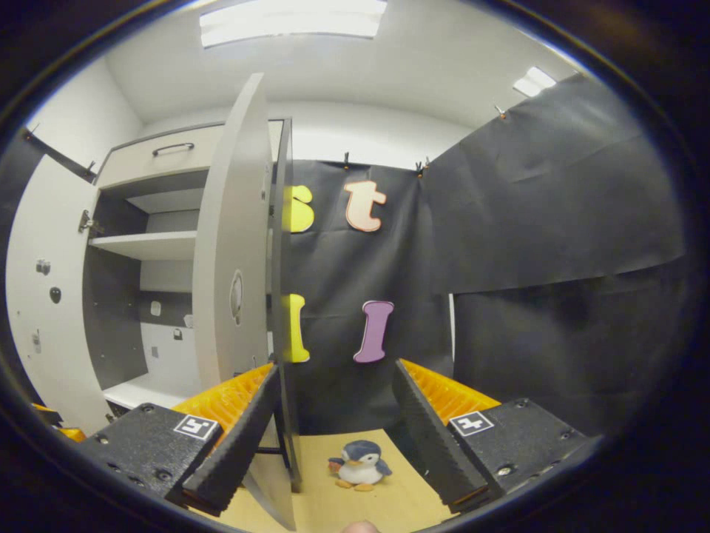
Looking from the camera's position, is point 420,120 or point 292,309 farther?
point 420,120

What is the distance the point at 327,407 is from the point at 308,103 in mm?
2233

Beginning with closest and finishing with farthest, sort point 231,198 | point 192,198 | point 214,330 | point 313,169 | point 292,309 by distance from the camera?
point 214,330
point 231,198
point 192,198
point 292,309
point 313,169

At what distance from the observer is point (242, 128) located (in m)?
0.157

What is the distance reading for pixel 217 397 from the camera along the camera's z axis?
0.285 ft

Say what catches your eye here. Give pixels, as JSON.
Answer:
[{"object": "toy penguin", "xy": [361, 462]}]

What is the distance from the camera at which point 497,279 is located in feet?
2.183

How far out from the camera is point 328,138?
3.912 feet

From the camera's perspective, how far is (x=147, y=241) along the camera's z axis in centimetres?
35.4

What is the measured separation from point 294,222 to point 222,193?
0.813m

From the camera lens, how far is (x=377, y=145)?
4.147ft

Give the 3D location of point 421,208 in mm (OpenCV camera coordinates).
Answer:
(320, -313, 1070)

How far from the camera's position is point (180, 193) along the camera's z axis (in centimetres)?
47.2

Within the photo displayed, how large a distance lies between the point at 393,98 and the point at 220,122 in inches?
72.29

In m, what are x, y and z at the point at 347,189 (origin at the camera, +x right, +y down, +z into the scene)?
(-0.029, -0.399, 1.025)

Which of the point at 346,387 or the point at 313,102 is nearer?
the point at 346,387

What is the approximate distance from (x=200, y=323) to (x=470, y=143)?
1.050 metres

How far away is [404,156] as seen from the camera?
1.246 metres
